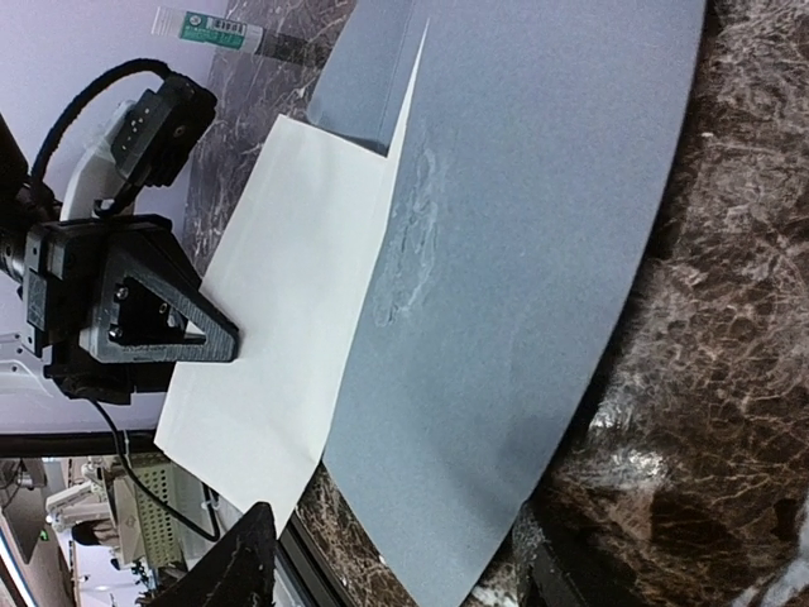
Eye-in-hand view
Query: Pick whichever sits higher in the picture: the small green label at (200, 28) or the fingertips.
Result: the small green label at (200, 28)
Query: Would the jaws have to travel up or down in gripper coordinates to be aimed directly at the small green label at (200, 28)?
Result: up
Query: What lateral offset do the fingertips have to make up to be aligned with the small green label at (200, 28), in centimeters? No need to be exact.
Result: 15 centimeters to the left
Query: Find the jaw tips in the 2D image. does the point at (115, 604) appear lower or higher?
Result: lower
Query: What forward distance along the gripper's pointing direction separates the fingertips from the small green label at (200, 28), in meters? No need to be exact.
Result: 0.26 meters
